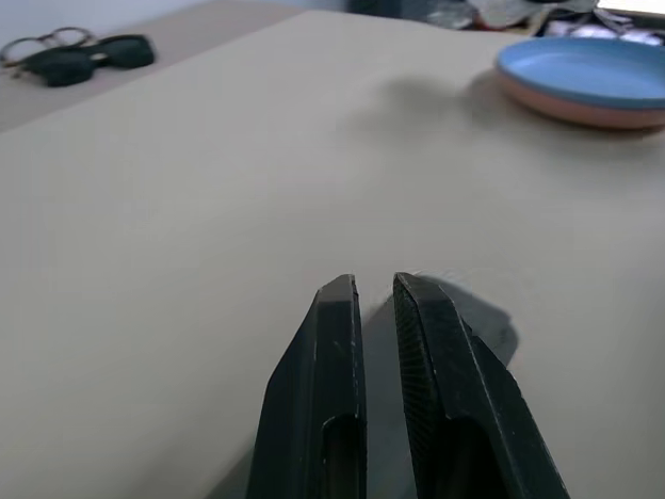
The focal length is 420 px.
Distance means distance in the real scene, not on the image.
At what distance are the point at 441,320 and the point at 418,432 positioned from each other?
19 millimetres

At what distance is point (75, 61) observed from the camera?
1.659 ft

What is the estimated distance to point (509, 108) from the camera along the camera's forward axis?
40.0 cm

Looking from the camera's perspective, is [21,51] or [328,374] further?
[21,51]

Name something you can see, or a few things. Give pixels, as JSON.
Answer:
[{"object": "salmon pink plate", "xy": [574, 107]}]

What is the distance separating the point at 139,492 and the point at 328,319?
12.6 centimetres

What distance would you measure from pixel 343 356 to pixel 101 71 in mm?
592

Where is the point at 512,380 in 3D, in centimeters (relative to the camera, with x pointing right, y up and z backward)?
(2.8, -2.0, -6.5)

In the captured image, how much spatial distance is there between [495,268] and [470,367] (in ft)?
0.602

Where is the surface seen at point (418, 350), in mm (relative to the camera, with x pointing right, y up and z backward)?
(14, -17, -69)

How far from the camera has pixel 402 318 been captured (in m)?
0.086

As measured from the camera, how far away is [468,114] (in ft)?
1.289

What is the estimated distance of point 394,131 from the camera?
0.369 meters

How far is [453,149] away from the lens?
342 millimetres

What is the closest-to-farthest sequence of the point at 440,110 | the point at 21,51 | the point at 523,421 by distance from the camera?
1. the point at 523,421
2. the point at 440,110
3. the point at 21,51

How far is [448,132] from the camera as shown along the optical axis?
366 millimetres

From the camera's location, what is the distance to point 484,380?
0.063 metres
